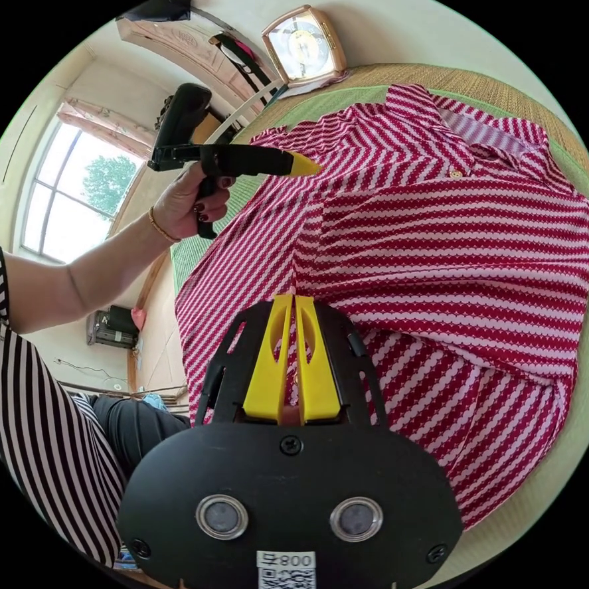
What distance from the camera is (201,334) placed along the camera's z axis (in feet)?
0.81

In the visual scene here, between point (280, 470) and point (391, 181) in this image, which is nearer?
point (280, 470)

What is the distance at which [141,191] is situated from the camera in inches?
61.75

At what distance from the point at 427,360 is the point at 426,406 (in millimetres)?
31

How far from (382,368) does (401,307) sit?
0.147ft

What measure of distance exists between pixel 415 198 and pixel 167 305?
2.31 meters

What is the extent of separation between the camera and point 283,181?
0.26m

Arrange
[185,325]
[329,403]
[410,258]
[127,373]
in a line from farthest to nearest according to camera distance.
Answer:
[127,373], [185,325], [410,258], [329,403]

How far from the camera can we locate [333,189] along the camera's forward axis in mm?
194

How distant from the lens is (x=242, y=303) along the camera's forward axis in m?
0.22

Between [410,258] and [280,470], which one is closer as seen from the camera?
[280,470]

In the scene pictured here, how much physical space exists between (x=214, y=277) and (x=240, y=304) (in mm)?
88

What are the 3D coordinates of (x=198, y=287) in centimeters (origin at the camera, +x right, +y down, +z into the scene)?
(-16.3, -1.3, 29.4)

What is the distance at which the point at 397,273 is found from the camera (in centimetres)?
12.7

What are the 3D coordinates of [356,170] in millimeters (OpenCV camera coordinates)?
(73, -144, 186)

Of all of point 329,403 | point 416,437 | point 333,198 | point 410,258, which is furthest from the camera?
point 333,198

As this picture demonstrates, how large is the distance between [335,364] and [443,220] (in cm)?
14.2

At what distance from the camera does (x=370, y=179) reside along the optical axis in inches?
6.58

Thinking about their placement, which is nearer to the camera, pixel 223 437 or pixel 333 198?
pixel 223 437

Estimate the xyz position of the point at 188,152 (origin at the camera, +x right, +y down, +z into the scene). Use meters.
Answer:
(-0.102, -0.141, 0.136)

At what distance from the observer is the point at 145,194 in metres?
1.62

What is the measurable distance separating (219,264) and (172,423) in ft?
0.85

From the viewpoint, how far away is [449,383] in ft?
0.29
